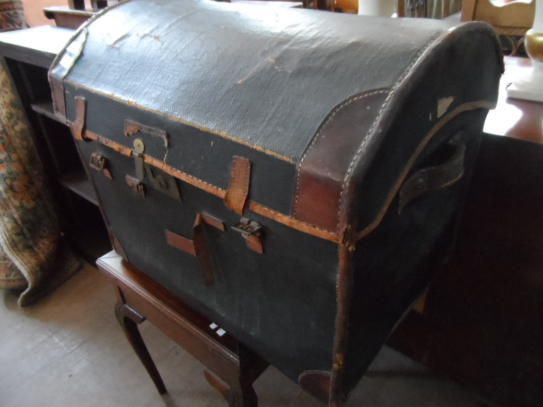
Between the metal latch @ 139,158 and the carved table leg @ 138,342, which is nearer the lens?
metal latch
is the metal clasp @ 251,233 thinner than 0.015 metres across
nope
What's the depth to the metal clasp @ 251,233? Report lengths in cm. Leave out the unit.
100
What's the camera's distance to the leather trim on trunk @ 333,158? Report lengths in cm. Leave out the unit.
88
